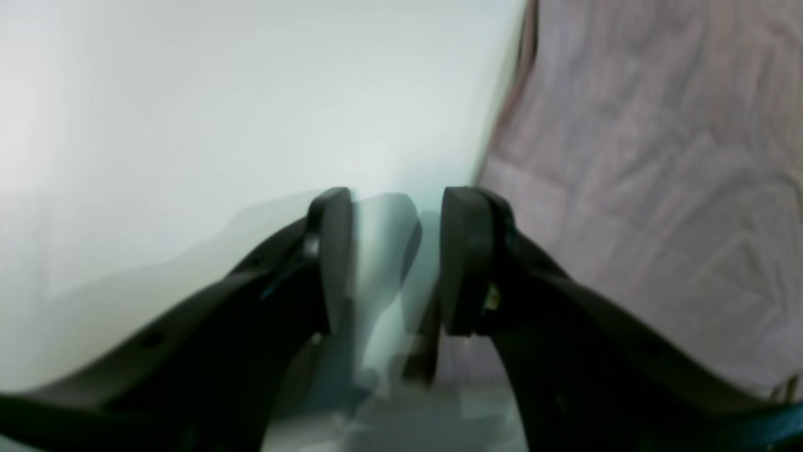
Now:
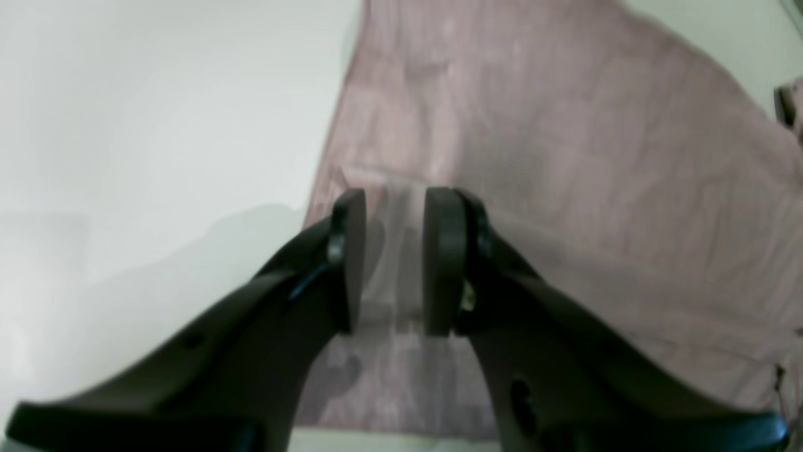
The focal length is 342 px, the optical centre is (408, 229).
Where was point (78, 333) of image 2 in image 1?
out of view
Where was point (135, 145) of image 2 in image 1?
out of view
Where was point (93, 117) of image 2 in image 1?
out of view
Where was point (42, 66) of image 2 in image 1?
out of view
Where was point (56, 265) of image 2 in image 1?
out of view
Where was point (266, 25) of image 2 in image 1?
out of view
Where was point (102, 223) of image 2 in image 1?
out of view
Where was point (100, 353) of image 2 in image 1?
out of view
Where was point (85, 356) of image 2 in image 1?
out of view
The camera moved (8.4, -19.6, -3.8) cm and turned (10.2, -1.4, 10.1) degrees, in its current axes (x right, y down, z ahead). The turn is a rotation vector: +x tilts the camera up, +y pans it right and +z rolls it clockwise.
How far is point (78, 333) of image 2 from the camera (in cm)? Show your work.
Same point in image 1: out of view, so can't triangulate
Estimated depth ~ 12.3 cm
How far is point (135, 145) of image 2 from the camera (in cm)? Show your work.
Same point in image 1: out of view, so can't triangulate
Estimated depth ~ 12.9 cm
